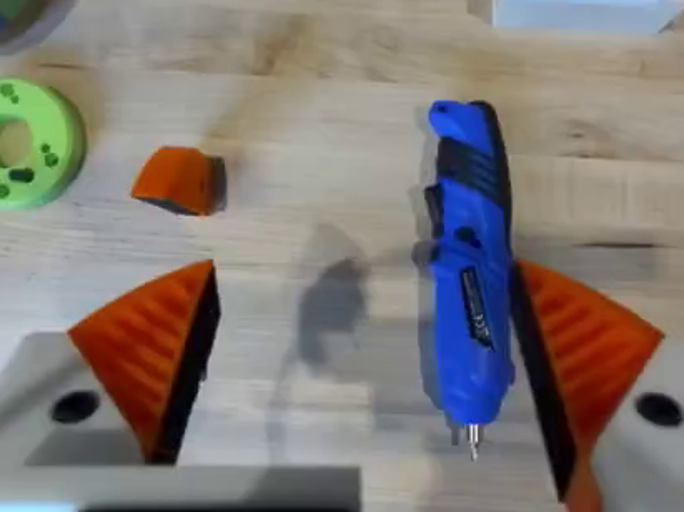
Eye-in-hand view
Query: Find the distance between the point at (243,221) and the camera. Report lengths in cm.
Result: 41.9
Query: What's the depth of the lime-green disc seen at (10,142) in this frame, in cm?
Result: 42.5
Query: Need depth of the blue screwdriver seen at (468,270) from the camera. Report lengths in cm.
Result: 36.9
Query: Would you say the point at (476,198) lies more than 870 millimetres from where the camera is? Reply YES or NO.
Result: NO
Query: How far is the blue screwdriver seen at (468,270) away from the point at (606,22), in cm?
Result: 19.4
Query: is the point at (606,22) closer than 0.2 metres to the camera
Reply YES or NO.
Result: NO
